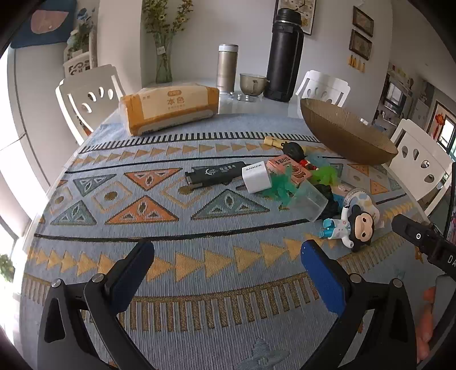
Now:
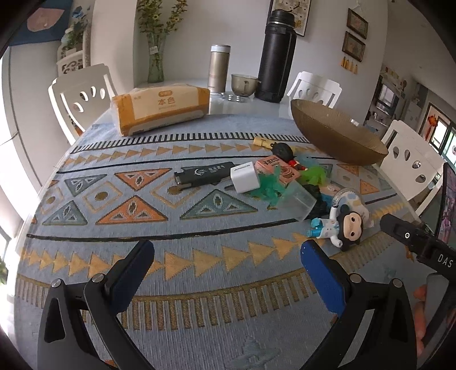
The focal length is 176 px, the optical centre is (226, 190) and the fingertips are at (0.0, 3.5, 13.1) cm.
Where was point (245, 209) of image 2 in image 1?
[257, 209]
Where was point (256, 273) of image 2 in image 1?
[268, 275]
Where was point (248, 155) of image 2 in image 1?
[259, 154]
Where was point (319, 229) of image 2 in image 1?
[331, 230]
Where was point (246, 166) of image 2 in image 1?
[257, 165]
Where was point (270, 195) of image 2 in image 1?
[282, 195]
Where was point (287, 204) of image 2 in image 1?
[299, 204]
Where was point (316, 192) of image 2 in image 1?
[328, 192]
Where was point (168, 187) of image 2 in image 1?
[179, 186]
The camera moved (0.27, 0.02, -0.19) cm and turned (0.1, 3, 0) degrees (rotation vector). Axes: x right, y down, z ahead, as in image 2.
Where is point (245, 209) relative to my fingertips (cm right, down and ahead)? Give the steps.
Match in image 1: (257, 209)
Lens distortion: small
Without the rotation = (257, 209) rotated by (-0.1, -3, 0) degrees = (248, 209)
Disparity in x = 248 - 245 = 3 px, too small to triangulate
Depth ≈ 19.8 cm
Right of the camera = (x - centre x) · depth / focal length = (245 - 226) · 19.8 / 176 = 2.1 cm
Down from the camera = (y - centre y) · depth / focal length = (209 - 190) · 19.8 / 176 = 2.1 cm
From the fingertips = (right, down, depth) - fingertips = (2.1, 2.1, 19.8) - (0.0, 3.5, 13.1) = (2.1, -1.4, 6.7) cm
Between the fingers? no
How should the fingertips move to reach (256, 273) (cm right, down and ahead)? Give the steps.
Match in image 1: (268, 275)
Lens distortion: too large to triangulate
Depth ≈ 14.3 cm
Right of the camera ≈ 2.7 cm
Down from the camera ≈ 7.5 cm
From the fingertips = (right, down, depth) - fingertips = (2.7, 7.5, 14.3) - (0.0, 3.5, 13.1) = (2.7, 4.0, 1.2) cm
Between the fingers? no
